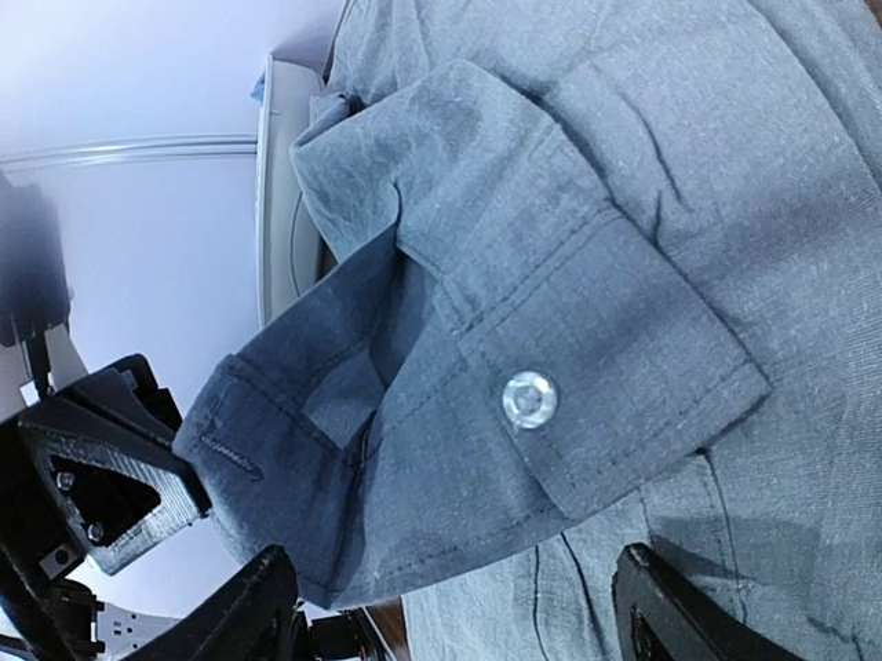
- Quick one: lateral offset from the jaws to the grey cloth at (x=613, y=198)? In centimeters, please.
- Right 3.5 centimetres
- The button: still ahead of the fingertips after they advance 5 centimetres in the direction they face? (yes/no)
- No
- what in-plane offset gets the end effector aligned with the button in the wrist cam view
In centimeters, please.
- Right 1.6 centimetres, up 3.4 centimetres
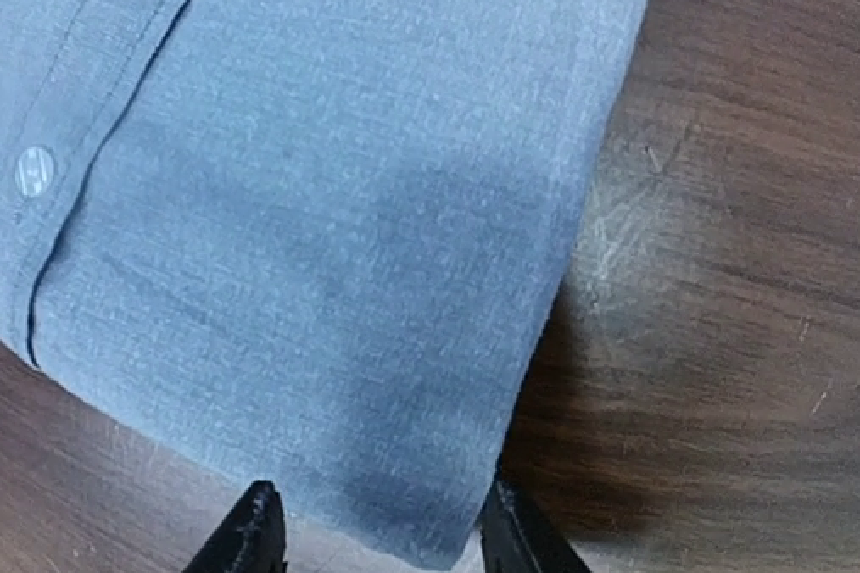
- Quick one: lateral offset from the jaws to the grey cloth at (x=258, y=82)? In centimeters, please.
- Left 2.9 centimetres
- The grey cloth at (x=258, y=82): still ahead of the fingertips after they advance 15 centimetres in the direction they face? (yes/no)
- No
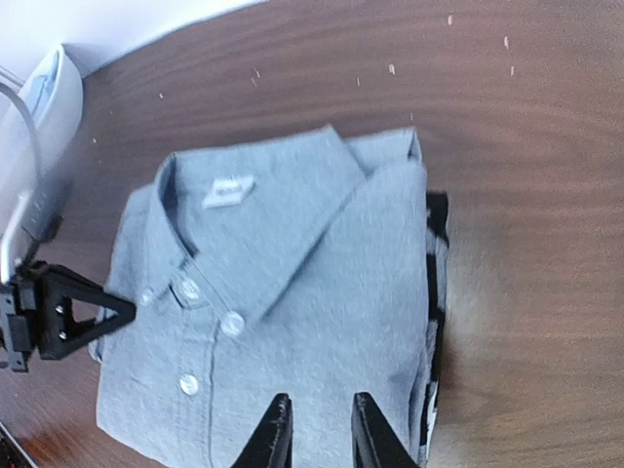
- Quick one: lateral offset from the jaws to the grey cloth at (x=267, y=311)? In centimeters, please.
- Left 2.7 centimetres
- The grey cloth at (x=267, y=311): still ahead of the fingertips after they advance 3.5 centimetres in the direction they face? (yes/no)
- Yes
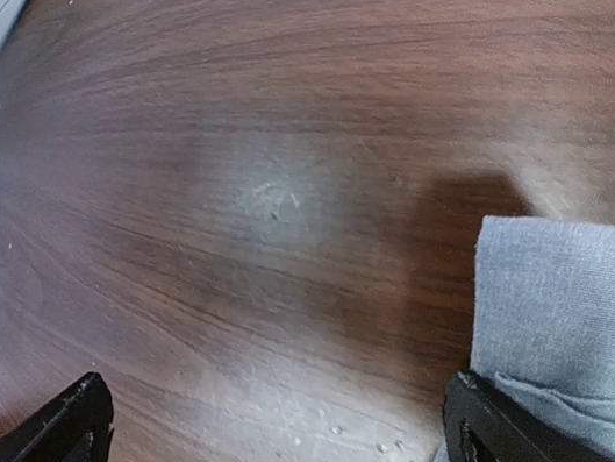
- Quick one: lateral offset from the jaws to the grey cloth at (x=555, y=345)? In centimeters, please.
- Right 6.4 centimetres
